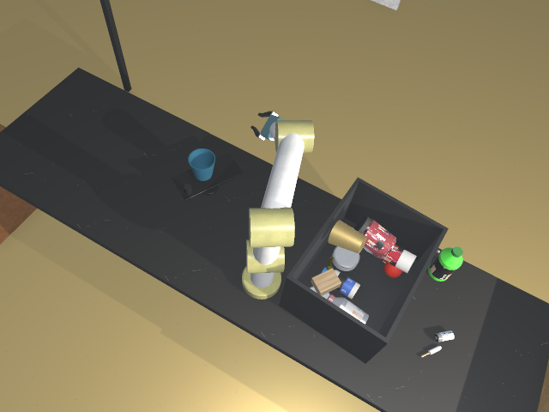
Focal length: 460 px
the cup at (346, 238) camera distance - 1.27 metres
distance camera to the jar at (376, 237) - 1.31 metres
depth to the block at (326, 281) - 1.35 metres
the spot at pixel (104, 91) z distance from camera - 1.78 metres
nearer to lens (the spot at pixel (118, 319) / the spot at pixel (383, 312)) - the spot at pixel (383, 312)
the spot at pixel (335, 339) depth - 1.31 metres
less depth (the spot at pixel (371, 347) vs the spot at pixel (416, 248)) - the spot at pixel (371, 347)
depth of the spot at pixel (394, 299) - 1.42 metres
